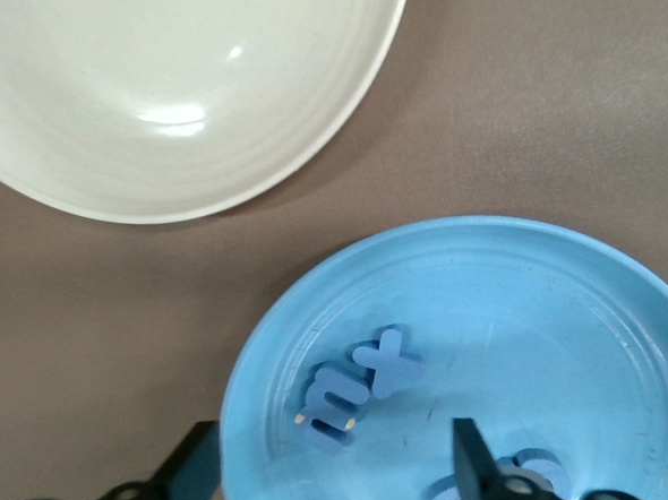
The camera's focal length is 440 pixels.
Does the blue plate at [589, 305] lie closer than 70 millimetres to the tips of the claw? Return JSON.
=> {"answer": false}
